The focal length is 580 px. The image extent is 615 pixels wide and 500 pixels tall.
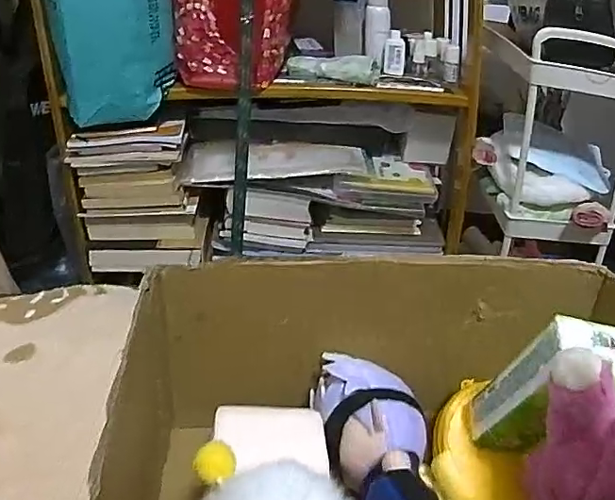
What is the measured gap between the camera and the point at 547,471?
0.197 m

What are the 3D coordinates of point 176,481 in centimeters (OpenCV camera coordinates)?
(-6.3, 11.9, 27.7)

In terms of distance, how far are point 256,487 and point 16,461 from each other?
7.23 inches

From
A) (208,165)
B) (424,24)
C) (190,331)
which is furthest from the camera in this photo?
(424,24)

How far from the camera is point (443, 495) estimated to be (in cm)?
24.5

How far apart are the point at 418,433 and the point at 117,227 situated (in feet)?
2.720

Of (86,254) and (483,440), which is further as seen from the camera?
(86,254)

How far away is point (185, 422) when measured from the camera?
30.5 centimetres

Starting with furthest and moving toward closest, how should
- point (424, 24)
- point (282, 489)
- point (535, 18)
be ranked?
point (424, 24)
point (535, 18)
point (282, 489)

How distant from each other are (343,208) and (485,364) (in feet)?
2.462

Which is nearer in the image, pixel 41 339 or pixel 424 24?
pixel 41 339

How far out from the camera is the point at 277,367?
0.958ft

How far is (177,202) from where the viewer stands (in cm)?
95.7

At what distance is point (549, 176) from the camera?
2.735 feet

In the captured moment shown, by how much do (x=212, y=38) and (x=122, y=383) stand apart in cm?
74.3

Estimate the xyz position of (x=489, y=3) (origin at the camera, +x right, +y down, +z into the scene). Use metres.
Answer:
(0.353, -0.439, 0.958)

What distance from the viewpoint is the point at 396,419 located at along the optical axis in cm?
24.3

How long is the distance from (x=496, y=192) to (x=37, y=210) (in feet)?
2.633

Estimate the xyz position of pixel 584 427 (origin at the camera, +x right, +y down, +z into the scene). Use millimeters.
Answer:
(101, 57, 182)

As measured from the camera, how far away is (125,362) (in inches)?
7.79

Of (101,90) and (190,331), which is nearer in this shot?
(190,331)

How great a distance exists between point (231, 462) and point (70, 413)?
6.44 inches

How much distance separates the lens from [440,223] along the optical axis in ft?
3.394
